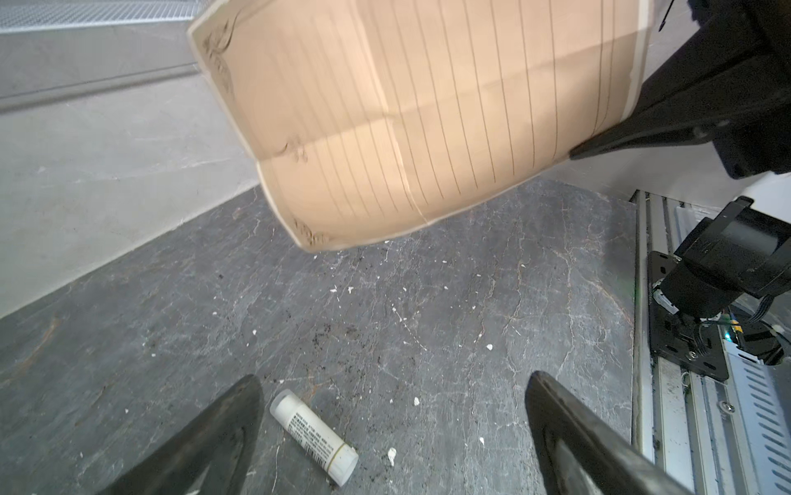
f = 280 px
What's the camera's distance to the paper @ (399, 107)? Approx. 13.1 centimetres
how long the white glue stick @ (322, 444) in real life Approx. 9.9 centimetres
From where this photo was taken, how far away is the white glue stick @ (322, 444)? Approx. 25.0 centimetres
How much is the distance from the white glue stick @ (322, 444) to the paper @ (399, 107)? Approx. 27.1 centimetres
